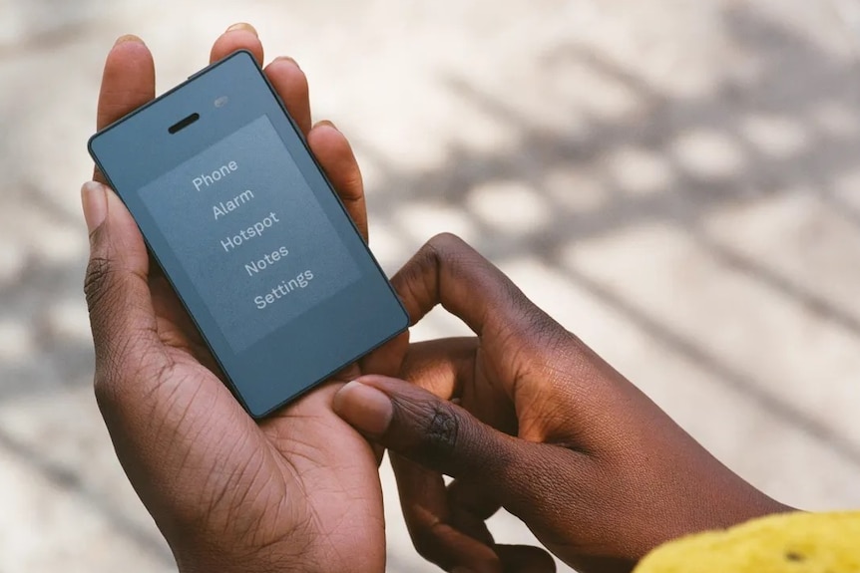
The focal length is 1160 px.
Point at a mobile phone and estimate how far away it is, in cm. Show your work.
Position in the image: (250, 233)
Edge pixels: (167, 93), (331, 374)
Span in the image = sqrt((331 - 167)^2 + (374 - 93)^2) = 325 px
Real span: about 9.5 cm
Distance from the camera = focal length * real span / span in the image = 1160 * 9.5 / 325 = 33.9 cm
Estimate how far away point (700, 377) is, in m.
0.437
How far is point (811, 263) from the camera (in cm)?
44.9
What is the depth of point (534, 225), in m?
0.447
